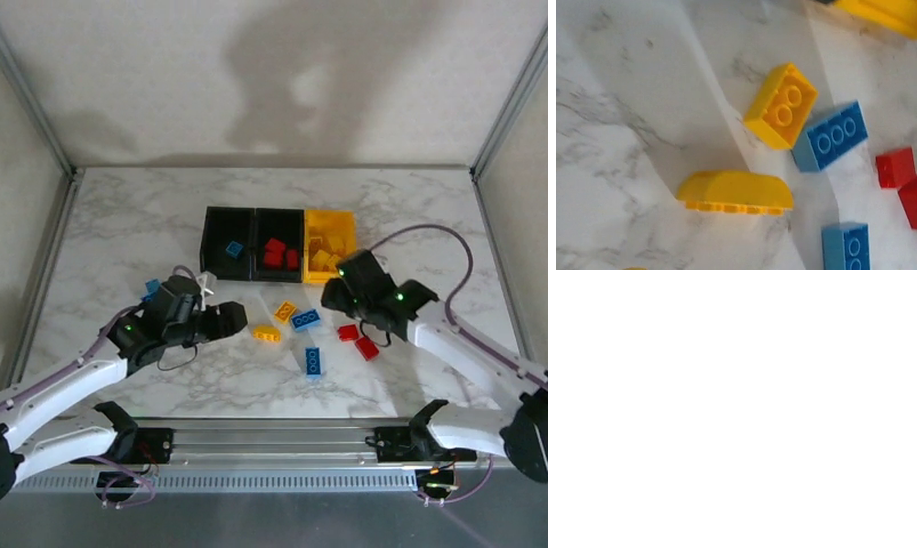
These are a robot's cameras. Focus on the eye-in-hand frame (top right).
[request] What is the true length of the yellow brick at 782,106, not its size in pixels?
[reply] 5.3 centimetres.
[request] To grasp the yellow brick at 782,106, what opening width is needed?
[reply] 3.8 centimetres.
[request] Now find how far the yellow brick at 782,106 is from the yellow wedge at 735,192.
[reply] 7.0 centimetres.
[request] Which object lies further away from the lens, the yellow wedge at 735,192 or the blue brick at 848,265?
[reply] The blue brick.
